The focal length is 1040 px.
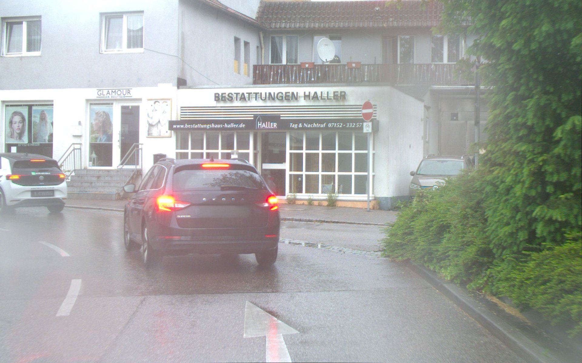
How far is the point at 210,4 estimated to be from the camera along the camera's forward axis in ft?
118

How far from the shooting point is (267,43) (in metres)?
42.7

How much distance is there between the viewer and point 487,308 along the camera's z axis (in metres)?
9.65

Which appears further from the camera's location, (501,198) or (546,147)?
(501,198)

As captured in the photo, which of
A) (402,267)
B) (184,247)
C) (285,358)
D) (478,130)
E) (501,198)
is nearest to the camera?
(285,358)

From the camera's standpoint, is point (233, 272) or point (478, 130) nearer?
point (233, 272)

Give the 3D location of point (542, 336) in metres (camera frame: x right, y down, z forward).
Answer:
(2.00, 1.24, 8.17)

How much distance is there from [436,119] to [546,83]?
3220cm

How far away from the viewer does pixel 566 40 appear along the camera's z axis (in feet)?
26.8

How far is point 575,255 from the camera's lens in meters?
7.75

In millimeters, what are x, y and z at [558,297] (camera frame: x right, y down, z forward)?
(2051, 906, 7895)

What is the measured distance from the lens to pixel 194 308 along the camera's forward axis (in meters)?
10.5

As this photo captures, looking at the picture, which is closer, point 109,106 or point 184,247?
point 184,247

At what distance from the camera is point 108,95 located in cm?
3486

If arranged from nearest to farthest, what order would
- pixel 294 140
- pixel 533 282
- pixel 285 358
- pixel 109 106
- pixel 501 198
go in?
pixel 285 358
pixel 533 282
pixel 501 198
pixel 294 140
pixel 109 106

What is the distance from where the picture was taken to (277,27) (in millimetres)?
42496

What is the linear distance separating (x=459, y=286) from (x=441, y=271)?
1221 mm

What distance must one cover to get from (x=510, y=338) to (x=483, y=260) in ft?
7.67

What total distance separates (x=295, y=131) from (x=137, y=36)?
674 centimetres

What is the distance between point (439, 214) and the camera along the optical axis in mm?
12857

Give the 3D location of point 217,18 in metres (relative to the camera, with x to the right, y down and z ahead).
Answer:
(-2.55, -5.64, 36.96)

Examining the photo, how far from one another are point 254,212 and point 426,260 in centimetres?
234

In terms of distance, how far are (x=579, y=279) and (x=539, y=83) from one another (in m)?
1.86
